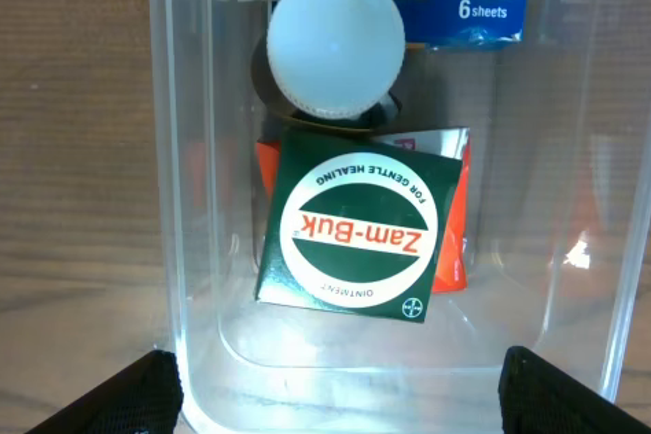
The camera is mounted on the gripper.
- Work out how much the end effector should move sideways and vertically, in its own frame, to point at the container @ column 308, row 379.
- Left: 1.1 cm, then down: 11.1 cm
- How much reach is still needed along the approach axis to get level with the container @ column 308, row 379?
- 10.4 cm
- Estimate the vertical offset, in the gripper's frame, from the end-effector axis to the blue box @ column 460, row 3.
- Up: 7.0 cm
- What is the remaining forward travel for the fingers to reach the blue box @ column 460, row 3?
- 11.8 cm
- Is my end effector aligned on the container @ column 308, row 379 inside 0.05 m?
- No
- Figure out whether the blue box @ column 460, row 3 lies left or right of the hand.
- Right
